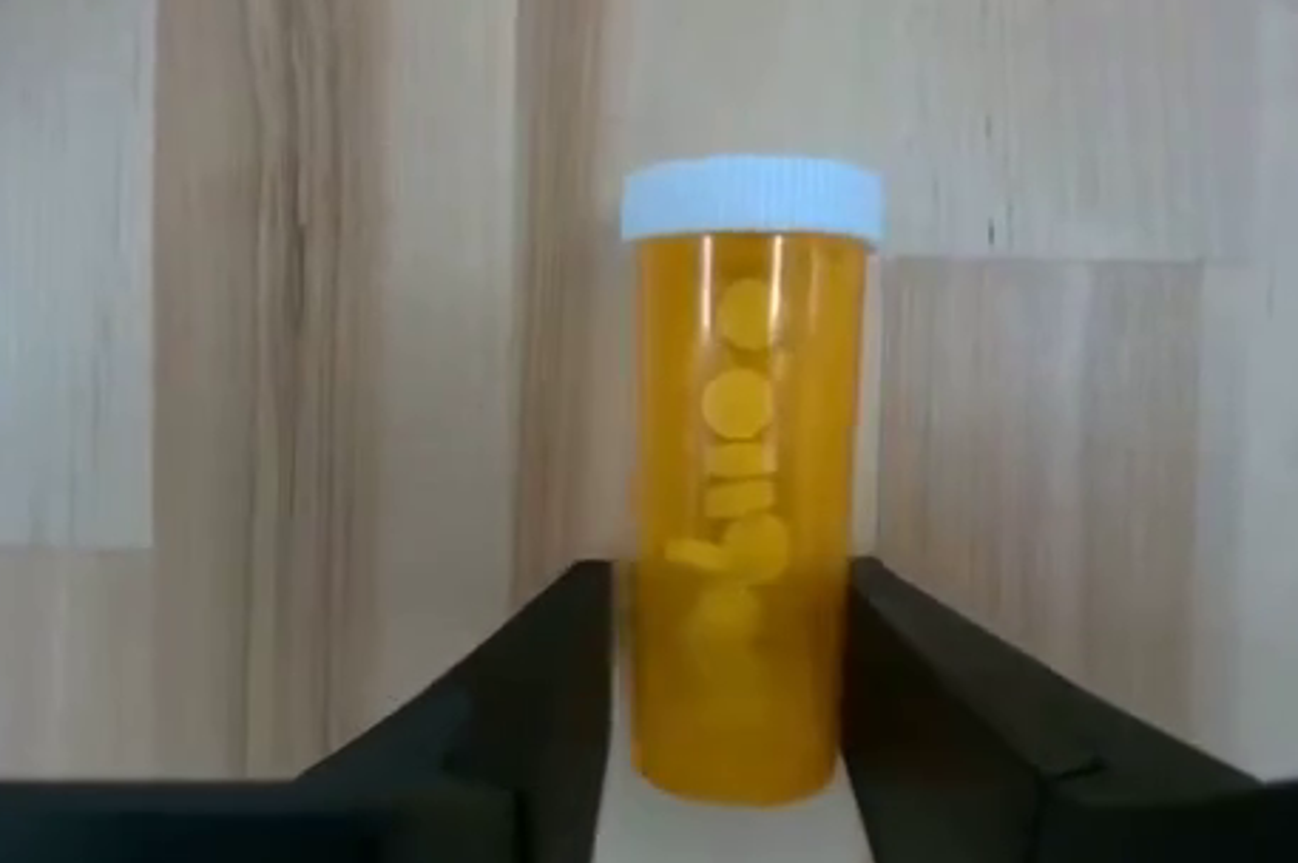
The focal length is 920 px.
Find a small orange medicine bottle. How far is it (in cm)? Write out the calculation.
Location: (748, 228)
Endpoints: (752, 157), (752, 804)
Apparent size = 804 - 157 = 647 px
Real size ≈ 6.3 cm
Distance from the camera = focal length × real size / apparent size = 920 × 6.3 / 647 = 9.0 cm
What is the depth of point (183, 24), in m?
0.102
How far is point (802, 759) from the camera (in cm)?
9.2
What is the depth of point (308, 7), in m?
0.102
